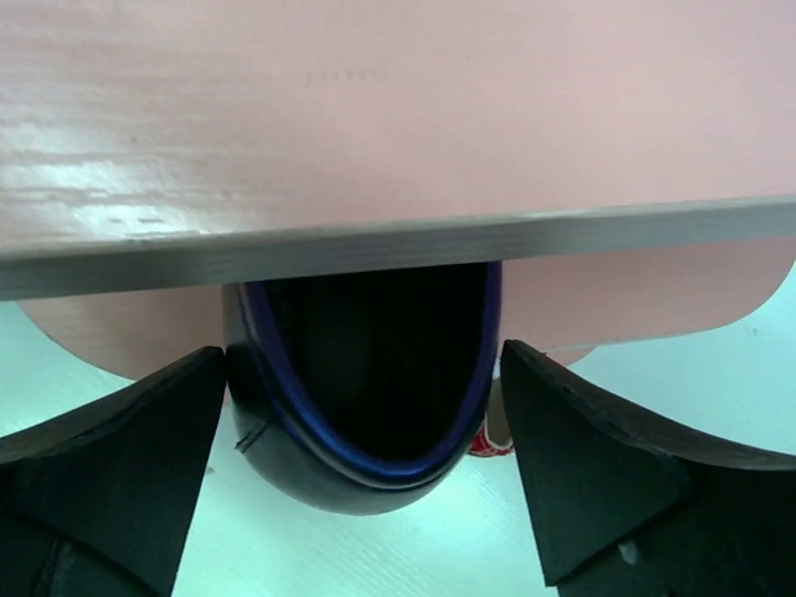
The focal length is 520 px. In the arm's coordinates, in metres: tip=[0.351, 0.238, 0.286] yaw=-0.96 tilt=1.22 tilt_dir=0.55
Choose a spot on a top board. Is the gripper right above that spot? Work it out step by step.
Top board: pixel (378, 101)
Spot straight below the gripper: (362, 353)
Error right in the image ≈ -0.011 m (measured in the arm's xy plane; from this camera angle, the point appears right of the landing spot)
Error up in the image ≈ 0.007 m
Image right, in the arm's axes = (cos(yaw), sin(yaw)) = (cos(-0.96), sin(-0.96)) = (0.574, -0.819)
Image up, in the arm's axes = (-sin(yaw), cos(yaw)) = (0.819, 0.574)
Move = error right * image right + error up * image up = -0.011 * (0.574, -0.819) + 0.007 * (0.819, 0.574) = (-0.001, 0.013) m
Goal = tip + move = (0.351, 0.238) + (-0.001, 0.013) = (0.350, 0.251) m
Length of the move = sqrt((-0.001)^2 + 0.013^2) = 0.013 m
Lined up (within 0.02 m)? 0.013 < 0.02, so yes
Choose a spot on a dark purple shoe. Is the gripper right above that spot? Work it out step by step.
Dark purple shoe: pixel (352, 453)
Spot straight below the gripper: (362, 353)
Error right in the image ≈ -0.006 m
Error up in the image ≈ -0.028 m
Image right, in the arm's axes = (cos(yaw), sin(yaw)) = (cos(-0.96), sin(-0.96)) = (0.574, -0.819)
Image up, in the arm's axes = (-sin(yaw), cos(yaw)) = (0.819, 0.574)
Move = error right * image right + error up * image up = -0.006 * (0.574, -0.819) + (-0.028) * (0.819, 0.574) = (-0.026, -0.011) m
Goal = tip + move = (0.351, 0.238) + (-0.026, -0.011) = (0.325, 0.227) m
Length of the move = sqrt((-0.026)^2 + (-0.011)^2) = 0.028 m
Lined up (within 0.02 m)? 0.028 >= 0.02, so no
